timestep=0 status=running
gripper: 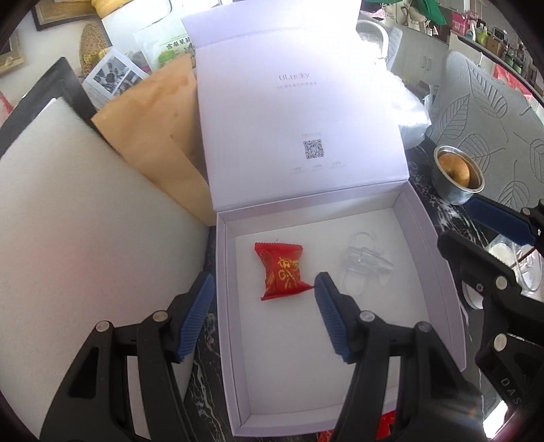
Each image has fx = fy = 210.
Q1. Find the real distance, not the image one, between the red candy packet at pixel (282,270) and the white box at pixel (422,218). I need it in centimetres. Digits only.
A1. 16.1

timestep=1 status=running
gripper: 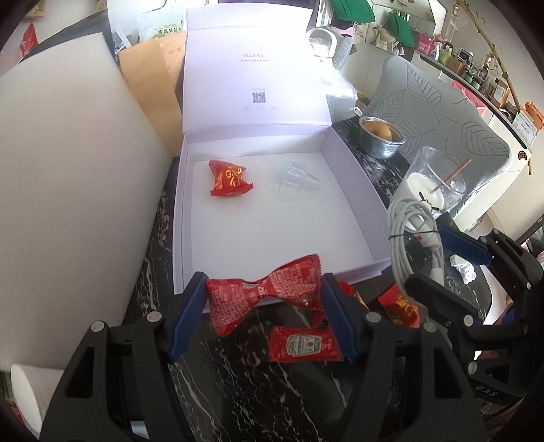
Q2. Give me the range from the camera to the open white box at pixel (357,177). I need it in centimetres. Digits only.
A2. 25.2

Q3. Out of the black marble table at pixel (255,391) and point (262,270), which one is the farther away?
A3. point (262,270)

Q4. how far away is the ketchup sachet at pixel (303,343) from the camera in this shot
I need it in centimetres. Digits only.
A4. 17.3

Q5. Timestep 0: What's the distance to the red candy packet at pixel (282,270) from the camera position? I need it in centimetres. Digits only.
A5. 18.1

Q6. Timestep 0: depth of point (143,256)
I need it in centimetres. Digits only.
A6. 16.4

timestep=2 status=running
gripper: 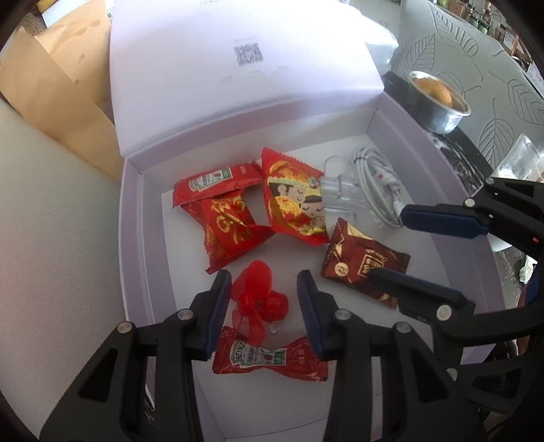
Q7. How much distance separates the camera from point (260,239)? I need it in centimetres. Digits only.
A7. 13.2

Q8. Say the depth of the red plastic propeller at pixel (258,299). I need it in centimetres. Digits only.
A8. 10.9

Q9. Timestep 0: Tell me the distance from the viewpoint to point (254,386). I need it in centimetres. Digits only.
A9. 14.5

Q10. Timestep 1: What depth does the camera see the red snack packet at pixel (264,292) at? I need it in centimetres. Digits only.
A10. 10.5

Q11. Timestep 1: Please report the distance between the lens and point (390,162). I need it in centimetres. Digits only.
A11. 35.7

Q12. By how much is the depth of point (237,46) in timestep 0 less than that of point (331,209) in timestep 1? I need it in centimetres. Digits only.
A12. 8.8

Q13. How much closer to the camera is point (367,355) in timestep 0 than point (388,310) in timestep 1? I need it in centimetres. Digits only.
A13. 14.1

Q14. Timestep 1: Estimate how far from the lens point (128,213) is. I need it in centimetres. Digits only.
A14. 19.7

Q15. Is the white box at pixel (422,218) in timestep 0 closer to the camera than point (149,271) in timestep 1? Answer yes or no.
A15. yes

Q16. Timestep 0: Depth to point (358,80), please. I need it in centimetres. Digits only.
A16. 17.9

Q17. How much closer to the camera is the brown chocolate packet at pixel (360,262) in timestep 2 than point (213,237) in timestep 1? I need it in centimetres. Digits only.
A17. 11.2

